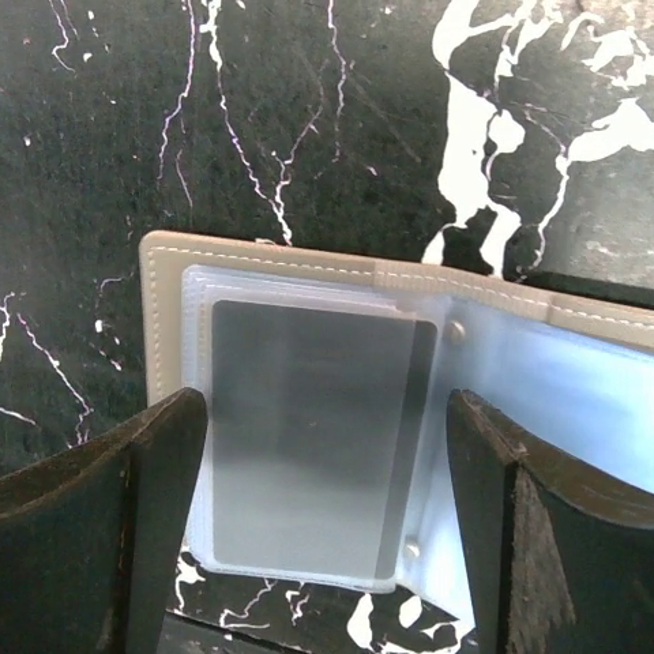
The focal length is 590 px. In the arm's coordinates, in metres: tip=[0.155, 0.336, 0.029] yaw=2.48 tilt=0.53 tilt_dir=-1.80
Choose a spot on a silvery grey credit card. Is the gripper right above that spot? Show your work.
Silvery grey credit card: at (312, 357)
Going straight down, the gripper lands at: (332, 383)
Gap right in the picture ≈ -0.006 m
Gap up in the picture ≈ 0.007 m
Picture right, in the arm's axes = (cos(yaw), sin(yaw)) = (cos(2.48), sin(2.48)) = (-0.789, 0.614)
Picture up, in the arm's axes = (-sin(yaw), cos(yaw)) = (-0.614, -0.789)
Move = gap right × picture right + gap up × picture up = -0.006 × (-0.789, 0.614) + 0.007 × (-0.614, -0.789) = (0.000, -0.009) m
Target = tip + move = (0.155, 0.336) + (0.000, -0.009) = (0.155, 0.327) m
Distance to move = √(0.000² + (-0.009)²) = 0.009 m
Lined up (within 0.02 m)? 0.009 < 0.02, so yes
